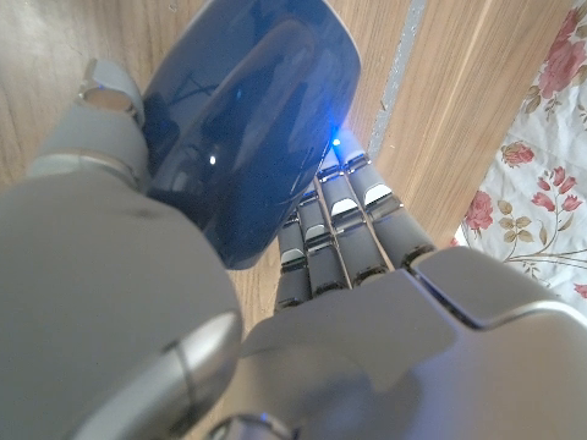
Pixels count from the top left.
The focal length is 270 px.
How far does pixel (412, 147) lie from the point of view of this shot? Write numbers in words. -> Three hundred twenty-two millimetres
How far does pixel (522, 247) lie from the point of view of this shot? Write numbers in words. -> Three hundred seventy-five millimetres
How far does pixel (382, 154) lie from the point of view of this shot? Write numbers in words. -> Three hundred six millimetres
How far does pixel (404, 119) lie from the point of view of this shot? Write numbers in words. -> Two hundred ninety-five millimetres
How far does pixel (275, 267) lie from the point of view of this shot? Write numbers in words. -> Three hundred thirteen millimetres
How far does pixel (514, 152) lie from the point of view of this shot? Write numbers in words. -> Three hundred eighty-five millimetres
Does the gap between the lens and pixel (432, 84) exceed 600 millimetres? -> No
